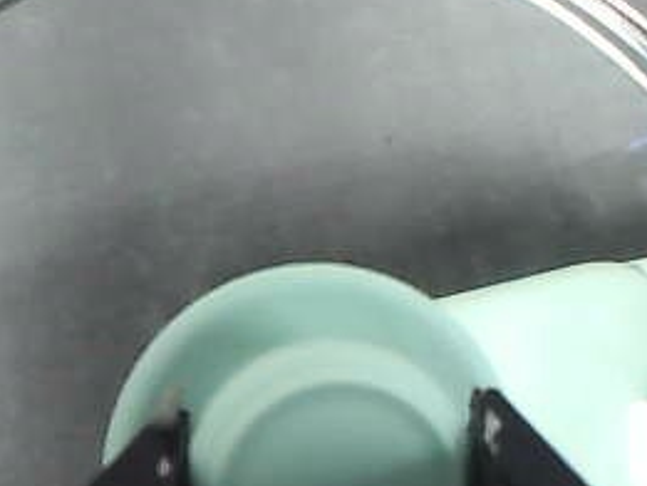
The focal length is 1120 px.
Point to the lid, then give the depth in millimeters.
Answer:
[261, 318], 122 millimeters

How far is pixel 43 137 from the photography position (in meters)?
0.440

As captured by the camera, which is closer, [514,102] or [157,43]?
[157,43]

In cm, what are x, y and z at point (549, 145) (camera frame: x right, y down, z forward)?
(9.7, -4.2, 48.3)

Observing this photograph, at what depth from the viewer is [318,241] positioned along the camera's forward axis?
0.470 meters

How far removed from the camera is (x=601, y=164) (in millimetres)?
482

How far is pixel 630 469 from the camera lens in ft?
1.224

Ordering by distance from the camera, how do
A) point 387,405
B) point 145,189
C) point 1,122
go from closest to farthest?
1. point 387,405
2. point 1,122
3. point 145,189

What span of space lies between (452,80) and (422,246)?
7.4 centimetres

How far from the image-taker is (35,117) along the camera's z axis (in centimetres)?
43.6

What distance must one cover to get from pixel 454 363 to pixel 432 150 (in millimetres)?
363

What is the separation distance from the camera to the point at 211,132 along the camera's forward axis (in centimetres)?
46.3

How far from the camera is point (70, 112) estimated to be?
440 mm

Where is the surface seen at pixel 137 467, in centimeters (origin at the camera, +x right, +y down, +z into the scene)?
(-1.7, 2.1, 10.6)

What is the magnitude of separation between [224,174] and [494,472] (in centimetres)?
37.1

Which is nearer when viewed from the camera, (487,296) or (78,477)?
(487,296)

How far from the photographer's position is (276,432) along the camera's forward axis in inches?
4.32
